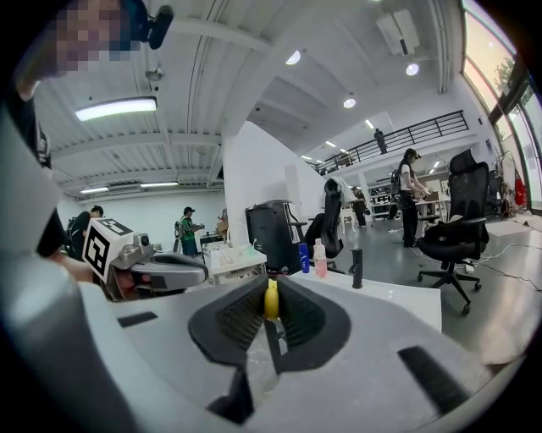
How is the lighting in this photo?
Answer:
The room is brightly lit by ceiling lights and by daylight from the large windows on the right.
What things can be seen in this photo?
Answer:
There are gripper jaws, a white table with bottles on it, office chairs, several people and a railing on an upper level.
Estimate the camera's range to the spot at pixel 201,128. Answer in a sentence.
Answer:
The distance from the camera to the spot at pixel 201,128 is 1.95m.
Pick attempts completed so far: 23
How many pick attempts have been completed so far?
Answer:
23 pick attempts
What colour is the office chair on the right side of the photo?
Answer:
Black
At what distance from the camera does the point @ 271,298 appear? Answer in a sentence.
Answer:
From the viewpoint of this photo, the point @ 271,298 is 0.09m away.
